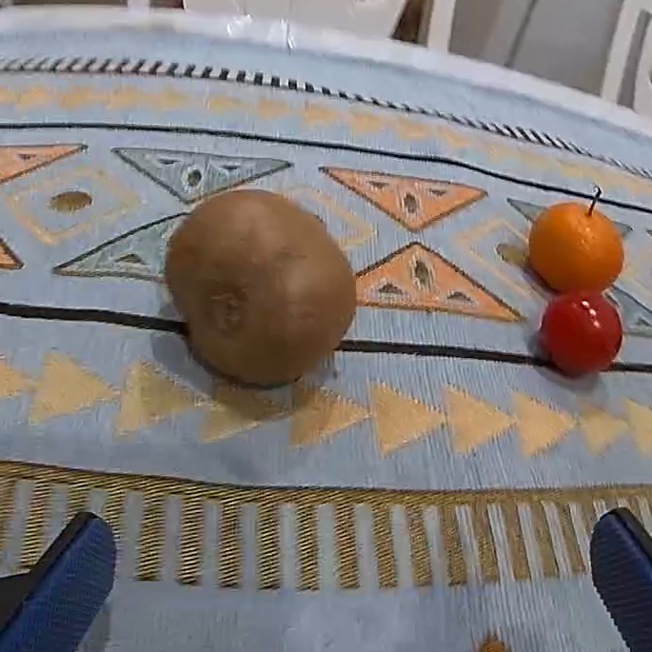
1. Viewing this image upside down (turned, not mirrored), which side of the small red fruit seen at (x=583, y=329) is the kiwi on, right or left?
right
2. If the small red fruit seen at (x=583, y=329) were nudged slightly to the left from the camera's view, would the small red fruit seen at (x=583, y=329) and the kiwi end up further apart or closer together?
closer together
